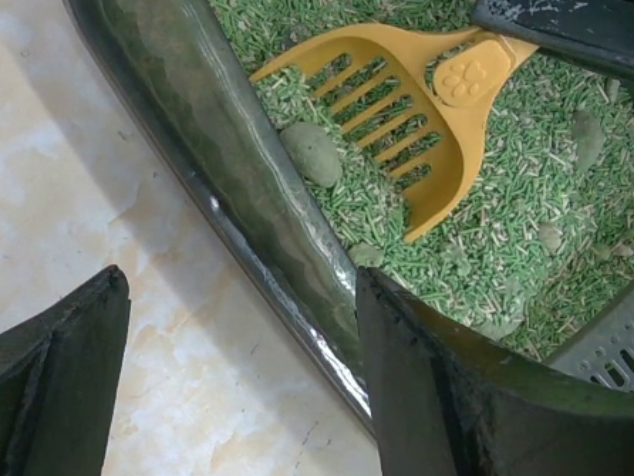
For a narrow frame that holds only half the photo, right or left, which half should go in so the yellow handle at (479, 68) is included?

right

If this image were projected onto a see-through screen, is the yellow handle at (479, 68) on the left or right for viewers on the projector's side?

right

